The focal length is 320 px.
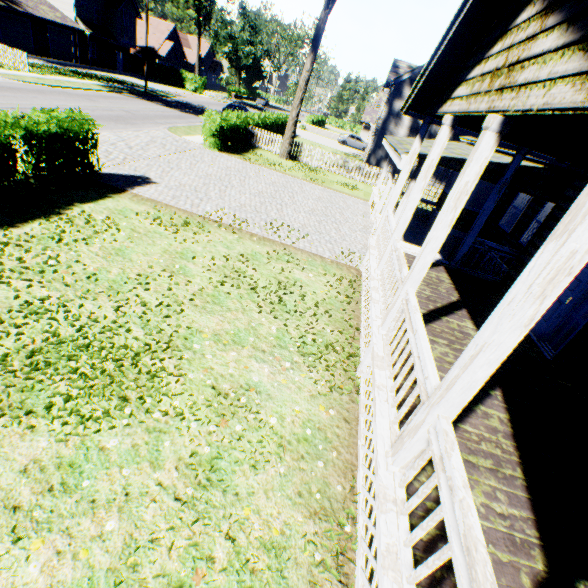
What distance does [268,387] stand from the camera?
5298 mm

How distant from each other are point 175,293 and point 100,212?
13.9ft

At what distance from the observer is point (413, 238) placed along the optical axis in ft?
49.7

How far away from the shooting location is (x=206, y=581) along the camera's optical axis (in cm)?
307

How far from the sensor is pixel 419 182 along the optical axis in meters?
6.57

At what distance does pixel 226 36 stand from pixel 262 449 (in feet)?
255

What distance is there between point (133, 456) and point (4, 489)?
3.89ft

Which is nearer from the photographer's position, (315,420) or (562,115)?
(562,115)

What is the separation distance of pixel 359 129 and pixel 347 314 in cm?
7862

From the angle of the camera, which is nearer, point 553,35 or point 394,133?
point 553,35

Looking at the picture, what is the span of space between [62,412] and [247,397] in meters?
2.42

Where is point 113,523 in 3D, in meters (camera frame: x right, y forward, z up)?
(-1.84, 3.22, -2.34)

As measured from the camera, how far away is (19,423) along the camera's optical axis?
3.80 meters

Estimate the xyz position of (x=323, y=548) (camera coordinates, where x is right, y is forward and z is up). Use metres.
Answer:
(0.34, 3.56, -2.88)

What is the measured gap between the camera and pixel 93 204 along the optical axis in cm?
920

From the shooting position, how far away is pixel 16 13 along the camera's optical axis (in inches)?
1225

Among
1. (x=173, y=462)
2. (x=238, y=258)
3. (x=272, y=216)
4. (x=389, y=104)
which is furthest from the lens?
(x=389, y=104)

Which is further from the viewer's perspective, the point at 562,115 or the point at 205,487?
the point at 205,487

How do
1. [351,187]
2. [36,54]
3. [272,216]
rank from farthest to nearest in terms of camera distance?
[36,54]
[351,187]
[272,216]

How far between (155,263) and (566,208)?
989cm

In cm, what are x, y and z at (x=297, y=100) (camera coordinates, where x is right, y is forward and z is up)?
(24, 2135, 1272)

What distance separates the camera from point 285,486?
402 cm

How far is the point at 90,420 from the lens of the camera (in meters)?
4.08
